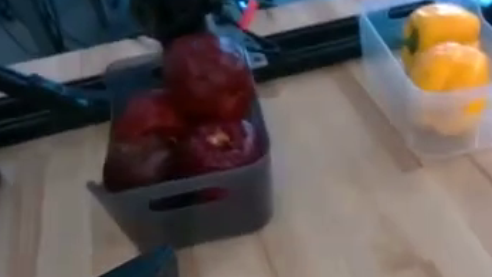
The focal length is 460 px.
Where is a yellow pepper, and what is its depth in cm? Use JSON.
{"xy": [441, 23], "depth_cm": 45.9}
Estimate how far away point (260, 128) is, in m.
0.370
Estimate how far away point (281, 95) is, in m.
0.536
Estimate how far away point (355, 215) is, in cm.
40.1
